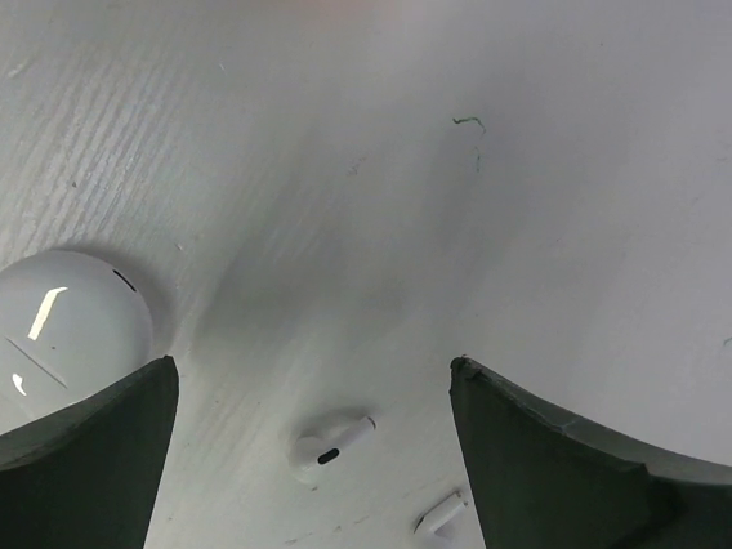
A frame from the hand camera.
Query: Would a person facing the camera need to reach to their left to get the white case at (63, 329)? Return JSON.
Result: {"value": "no"}
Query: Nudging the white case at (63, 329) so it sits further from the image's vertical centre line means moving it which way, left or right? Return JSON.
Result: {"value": "left"}
